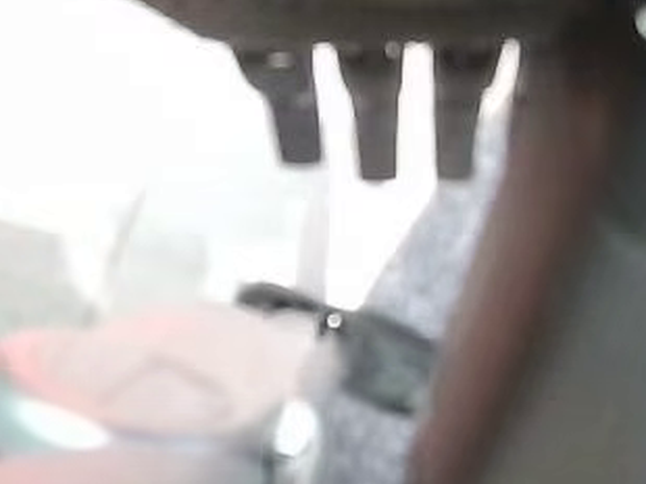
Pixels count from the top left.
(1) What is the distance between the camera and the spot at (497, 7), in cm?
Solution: 5.9 cm.
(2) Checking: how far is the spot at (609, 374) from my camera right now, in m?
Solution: 0.078 m.
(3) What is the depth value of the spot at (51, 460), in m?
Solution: 0.138 m.
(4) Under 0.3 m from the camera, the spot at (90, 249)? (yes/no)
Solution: No.
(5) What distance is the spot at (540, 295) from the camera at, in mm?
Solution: 69 mm.
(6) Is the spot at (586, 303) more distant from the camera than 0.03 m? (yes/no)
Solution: Yes.
